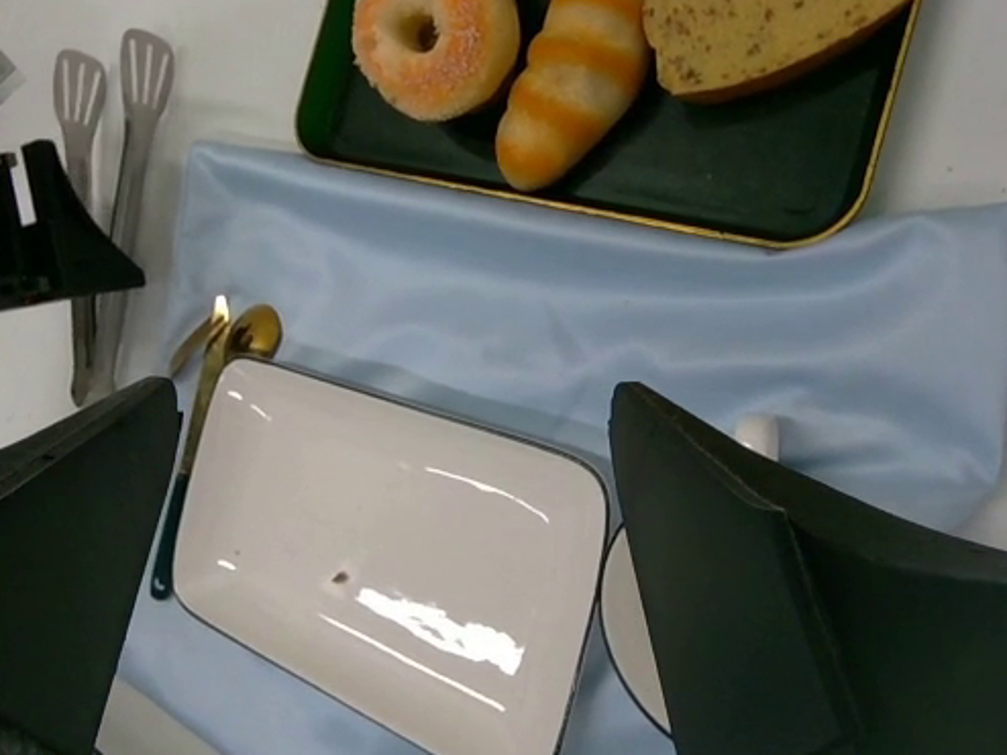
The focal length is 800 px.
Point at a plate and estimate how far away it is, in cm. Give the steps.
Pixel: (400, 554)
Edge pixels: (346, 703), (434, 414)
Size in the image = sqrt((434 - 346)**2 + (703 - 414)**2) = 302 px
Actual size ~ 15.3 cm
Distance from the camera = focal length * actual size / size in the image = 800 * 15.3 / 302 = 40.5 cm
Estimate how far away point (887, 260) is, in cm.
30.5
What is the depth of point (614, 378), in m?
0.37
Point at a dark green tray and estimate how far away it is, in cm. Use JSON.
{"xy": [773, 168], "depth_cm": 35.6}
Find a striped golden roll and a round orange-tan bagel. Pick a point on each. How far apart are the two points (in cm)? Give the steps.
Striped golden roll: pixel (577, 84), depth ~ 37.5 cm
Round orange-tan bagel: pixel (437, 33), depth ~ 42.6 cm
Offset across the image ~ 7.7 cm
Depth offset = 42.6 - 37.5 = 5.1 cm
Total distance = sqrt(offset across the image**2 + depth offset**2) = sqrt(7.7**2 + 5.1**2) = 9.2 cm
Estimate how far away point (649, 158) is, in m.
0.39
